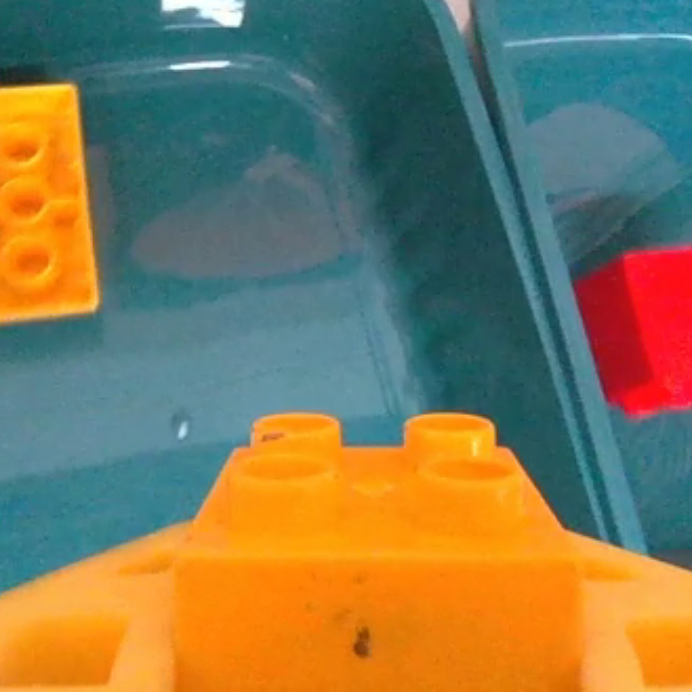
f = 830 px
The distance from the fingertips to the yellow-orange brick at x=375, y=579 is 1.7 in.
